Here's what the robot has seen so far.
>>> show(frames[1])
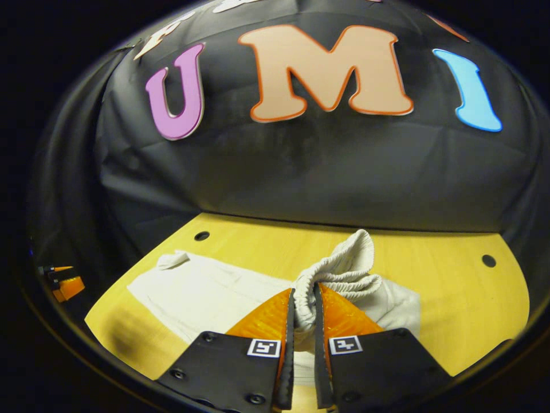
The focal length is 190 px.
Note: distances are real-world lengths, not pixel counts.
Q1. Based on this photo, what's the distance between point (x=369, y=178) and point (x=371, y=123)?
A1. about 0.136 metres

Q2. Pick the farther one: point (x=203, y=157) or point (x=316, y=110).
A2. point (x=203, y=157)

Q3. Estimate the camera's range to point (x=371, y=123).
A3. about 0.289 metres

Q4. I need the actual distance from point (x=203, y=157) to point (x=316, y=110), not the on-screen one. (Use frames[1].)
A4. about 0.294 metres

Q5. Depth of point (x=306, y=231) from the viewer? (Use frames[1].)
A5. about 0.513 metres

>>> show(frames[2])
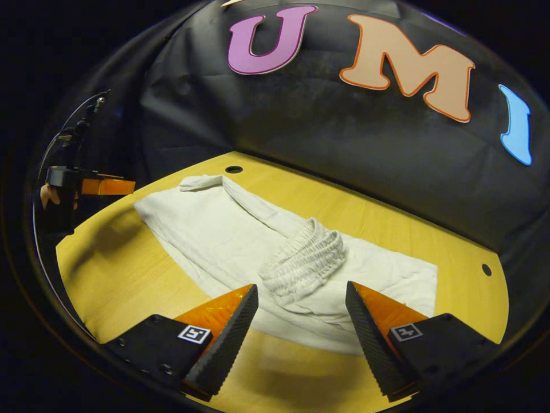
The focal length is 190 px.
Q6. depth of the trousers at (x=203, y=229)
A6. about 0.347 metres

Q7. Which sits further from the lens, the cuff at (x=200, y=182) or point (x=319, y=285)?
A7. the cuff at (x=200, y=182)

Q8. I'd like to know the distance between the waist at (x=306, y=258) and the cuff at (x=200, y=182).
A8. about 0.381 metres

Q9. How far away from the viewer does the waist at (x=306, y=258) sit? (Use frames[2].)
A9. about 0.223 metres

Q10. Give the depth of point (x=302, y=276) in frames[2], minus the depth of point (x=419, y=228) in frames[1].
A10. -0.161 metres

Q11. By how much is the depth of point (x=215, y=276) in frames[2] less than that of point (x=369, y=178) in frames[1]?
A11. 0.101 metres

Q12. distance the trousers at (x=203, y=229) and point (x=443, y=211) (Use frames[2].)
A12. about 0.622 metres

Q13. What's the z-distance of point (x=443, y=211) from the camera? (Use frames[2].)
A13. about 0.361 metres

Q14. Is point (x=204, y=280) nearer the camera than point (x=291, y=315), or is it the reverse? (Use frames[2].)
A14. point (x=291, y=315)

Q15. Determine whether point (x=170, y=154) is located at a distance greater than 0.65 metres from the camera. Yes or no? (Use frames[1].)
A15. no

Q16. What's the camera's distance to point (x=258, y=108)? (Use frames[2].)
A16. about 0.506 metres

